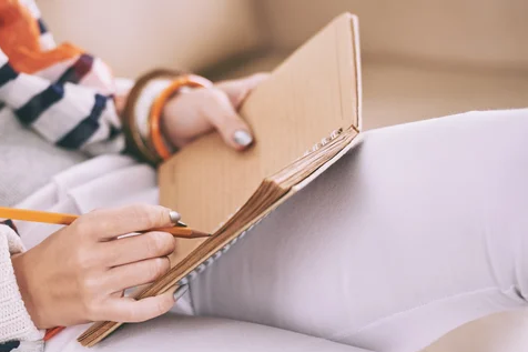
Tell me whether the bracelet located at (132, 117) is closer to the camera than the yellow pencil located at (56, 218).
No
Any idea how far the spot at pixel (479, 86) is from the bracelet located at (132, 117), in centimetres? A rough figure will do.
Looks like 45 centimetres.
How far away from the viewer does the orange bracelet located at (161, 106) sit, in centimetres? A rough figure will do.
Its depth is about 85 centimetres.
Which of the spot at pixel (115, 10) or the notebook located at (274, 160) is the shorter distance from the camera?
The notebook located at (274, 160) is nearer the lens.
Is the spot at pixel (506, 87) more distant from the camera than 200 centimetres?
No
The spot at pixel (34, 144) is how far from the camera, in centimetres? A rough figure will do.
Looks like 82 centimetres.
